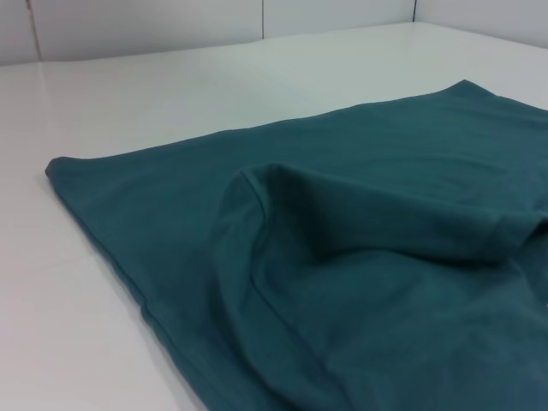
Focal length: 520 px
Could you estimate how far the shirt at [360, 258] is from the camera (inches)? Around 13.3 in
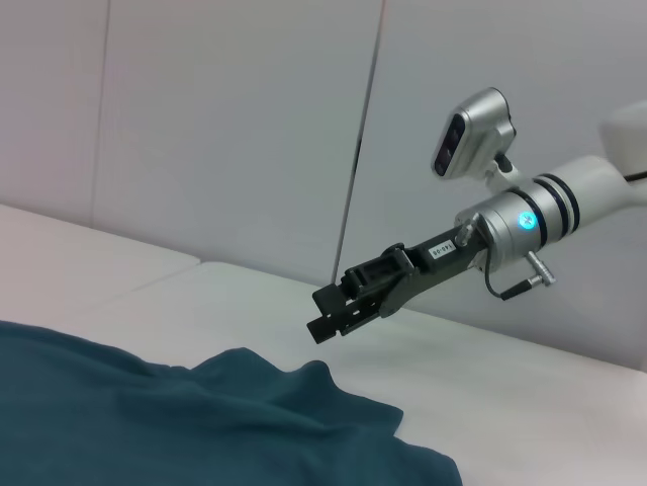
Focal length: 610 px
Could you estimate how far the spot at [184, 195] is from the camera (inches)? Around 34.7 in
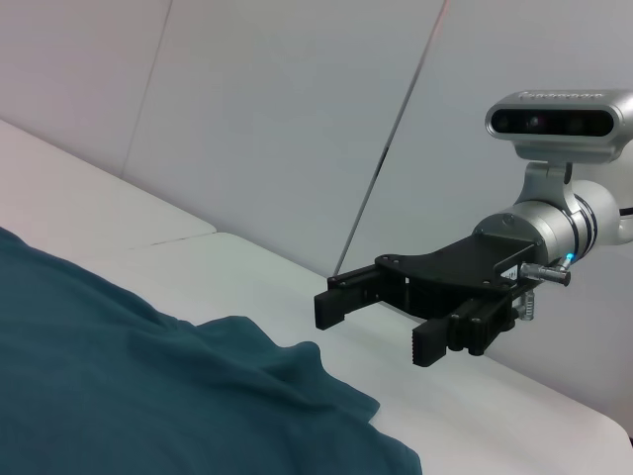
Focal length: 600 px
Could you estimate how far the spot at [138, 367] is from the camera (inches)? Around 17.3 in
